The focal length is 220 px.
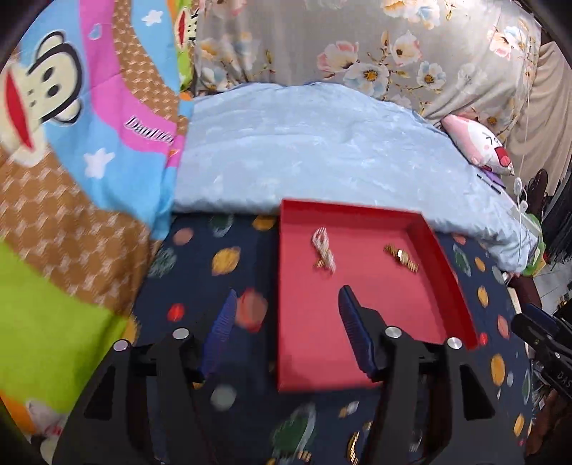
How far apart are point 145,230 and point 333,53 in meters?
0.994

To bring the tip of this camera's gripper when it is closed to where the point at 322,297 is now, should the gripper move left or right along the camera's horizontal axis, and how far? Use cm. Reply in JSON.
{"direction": "right", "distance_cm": 4.5}

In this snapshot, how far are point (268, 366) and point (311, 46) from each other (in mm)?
1072

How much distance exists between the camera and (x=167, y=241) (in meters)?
0.301

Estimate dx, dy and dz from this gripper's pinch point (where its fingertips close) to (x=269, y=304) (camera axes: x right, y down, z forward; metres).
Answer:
(-0.020, 0.049, 0.117)

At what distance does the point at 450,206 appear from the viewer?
38.8 centimetres

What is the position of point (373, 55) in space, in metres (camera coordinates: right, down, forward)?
(0.391, -0.790, 0.685)

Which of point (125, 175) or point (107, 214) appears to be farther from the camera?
point (125, 175)

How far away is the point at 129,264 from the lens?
229 millimetres

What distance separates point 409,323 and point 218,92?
3.660 ft

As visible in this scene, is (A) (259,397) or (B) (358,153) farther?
(B) (358,153)

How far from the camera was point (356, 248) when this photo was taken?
32.0 cm

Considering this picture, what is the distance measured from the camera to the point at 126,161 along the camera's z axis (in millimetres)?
276

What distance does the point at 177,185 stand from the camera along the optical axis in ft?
1.059

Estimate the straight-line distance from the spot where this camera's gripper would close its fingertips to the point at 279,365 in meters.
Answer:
0.081

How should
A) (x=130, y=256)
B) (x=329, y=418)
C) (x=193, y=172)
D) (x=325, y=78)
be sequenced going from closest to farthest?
(x=329, y=418) → (x=130, y=256) → (x=193, y=172) → (x=325, y=78)

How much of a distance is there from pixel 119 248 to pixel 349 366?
30.9 centimetres

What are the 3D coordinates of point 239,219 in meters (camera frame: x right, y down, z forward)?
(-0.073, -0.020, 0.342)

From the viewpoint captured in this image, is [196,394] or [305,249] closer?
[196,394]

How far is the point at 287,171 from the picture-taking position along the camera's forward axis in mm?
379

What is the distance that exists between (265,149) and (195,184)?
0.171 m

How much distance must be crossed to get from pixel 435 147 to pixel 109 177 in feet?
3.309

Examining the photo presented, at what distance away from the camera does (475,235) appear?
369 mm

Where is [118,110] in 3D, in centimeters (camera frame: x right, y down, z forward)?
(-32.5, -23.6, 28.2)

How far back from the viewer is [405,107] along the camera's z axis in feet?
2.890

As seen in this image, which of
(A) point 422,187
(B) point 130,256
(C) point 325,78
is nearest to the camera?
(B) point 130,256

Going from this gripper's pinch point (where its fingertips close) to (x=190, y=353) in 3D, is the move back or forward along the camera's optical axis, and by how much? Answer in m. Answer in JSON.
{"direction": "back", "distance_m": 0.065}
